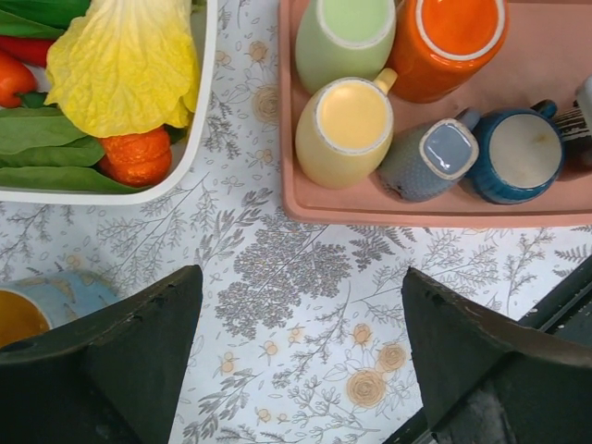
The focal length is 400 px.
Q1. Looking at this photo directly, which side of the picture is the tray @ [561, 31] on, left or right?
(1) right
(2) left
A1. (1) right

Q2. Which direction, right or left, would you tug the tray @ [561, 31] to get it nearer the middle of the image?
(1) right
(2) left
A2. (2) left

